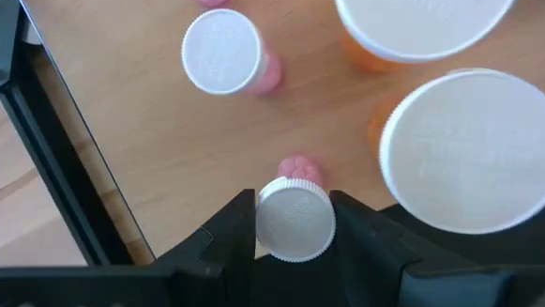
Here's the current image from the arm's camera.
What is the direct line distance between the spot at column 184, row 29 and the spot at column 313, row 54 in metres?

0.070 m

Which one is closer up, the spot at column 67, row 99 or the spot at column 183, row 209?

the spot at column 183, row 209

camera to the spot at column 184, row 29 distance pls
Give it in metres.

0.159 m

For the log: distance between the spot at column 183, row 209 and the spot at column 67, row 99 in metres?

0.142 m

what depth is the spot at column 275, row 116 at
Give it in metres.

0.158 m

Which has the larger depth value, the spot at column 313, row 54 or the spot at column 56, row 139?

the spot at column 56, row 139

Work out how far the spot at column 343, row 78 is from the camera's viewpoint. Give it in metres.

0.149 m

